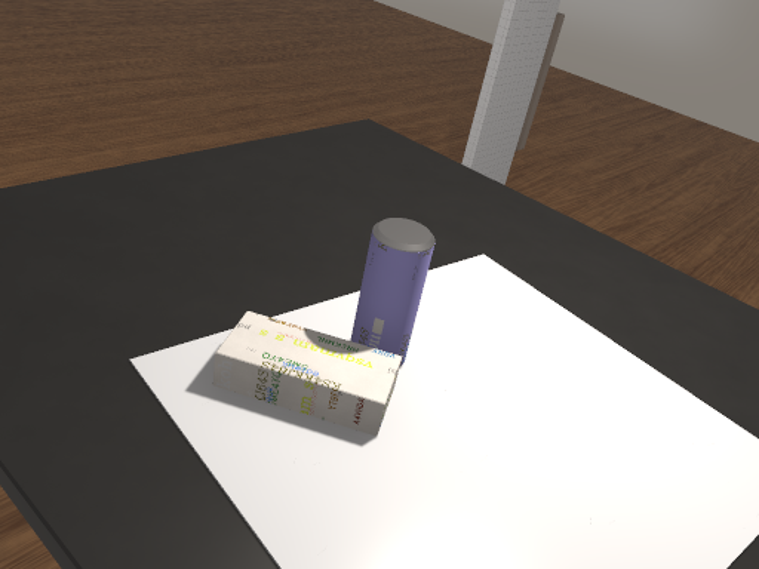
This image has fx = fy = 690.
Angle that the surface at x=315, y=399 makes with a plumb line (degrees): 0
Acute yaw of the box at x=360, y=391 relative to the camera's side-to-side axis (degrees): 14
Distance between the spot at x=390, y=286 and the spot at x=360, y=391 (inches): 3.6
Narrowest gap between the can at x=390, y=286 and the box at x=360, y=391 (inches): 0.4
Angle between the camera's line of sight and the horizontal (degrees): 32
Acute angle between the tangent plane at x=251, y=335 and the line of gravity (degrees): 90
